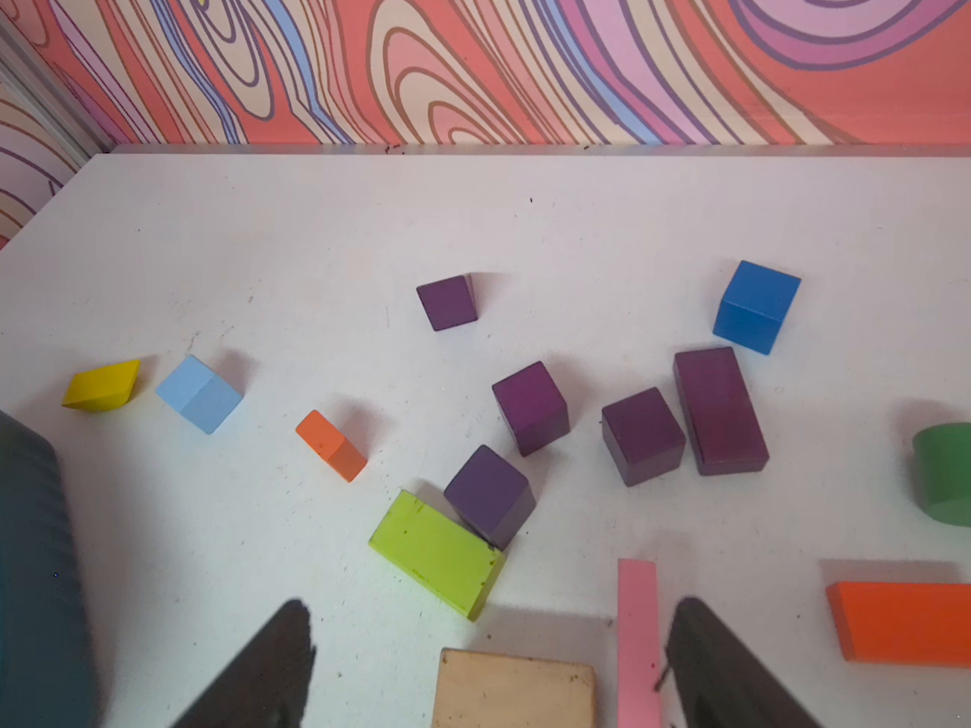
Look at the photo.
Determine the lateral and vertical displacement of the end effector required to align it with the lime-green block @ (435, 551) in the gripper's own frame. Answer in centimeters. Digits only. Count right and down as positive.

(-2.7, 10.1)

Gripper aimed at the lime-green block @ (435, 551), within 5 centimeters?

No

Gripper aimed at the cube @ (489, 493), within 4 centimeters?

No

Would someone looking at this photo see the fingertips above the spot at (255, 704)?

Yes

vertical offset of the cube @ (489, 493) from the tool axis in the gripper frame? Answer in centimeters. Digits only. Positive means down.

7.5

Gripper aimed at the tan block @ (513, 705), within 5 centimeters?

No

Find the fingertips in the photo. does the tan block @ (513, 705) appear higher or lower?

Lower

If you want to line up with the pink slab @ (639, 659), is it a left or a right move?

right

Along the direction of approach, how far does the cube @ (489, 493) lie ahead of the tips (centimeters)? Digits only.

11.7

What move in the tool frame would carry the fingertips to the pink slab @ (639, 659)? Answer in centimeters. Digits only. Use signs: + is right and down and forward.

(5.6, 9.6, 5.7)

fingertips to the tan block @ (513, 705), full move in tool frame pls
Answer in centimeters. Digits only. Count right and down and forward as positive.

(0.9, 10.9, 4.9)

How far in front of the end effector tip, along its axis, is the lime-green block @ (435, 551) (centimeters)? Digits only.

10.9

